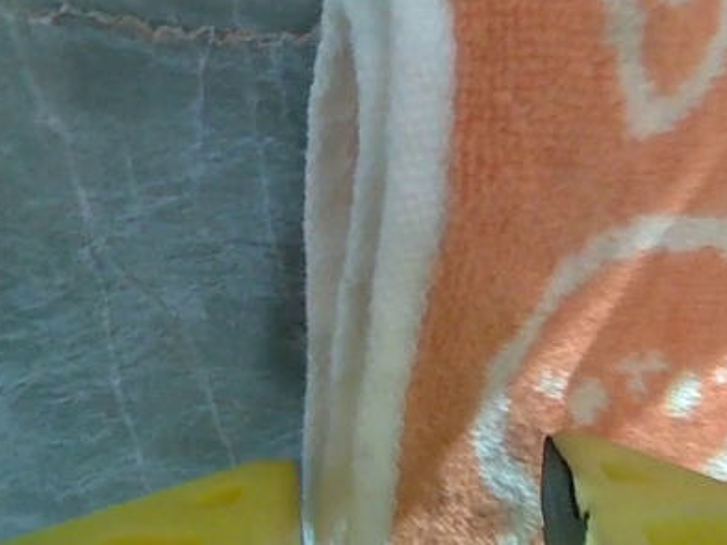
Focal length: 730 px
Relative to the camera, the point at (642, 180) sits at a depth of 3in.
The distance from the camera to the point at (251, 527) comes out to 3in.
As the crow flies, the point at (661, 67) to the point at (6, 0) is 3in.
Measured point to point, the point at (642, 180) and the point at (253, 529) are 2in apart.
Looking through the camera, the point at (275, 13) is about 4in away.
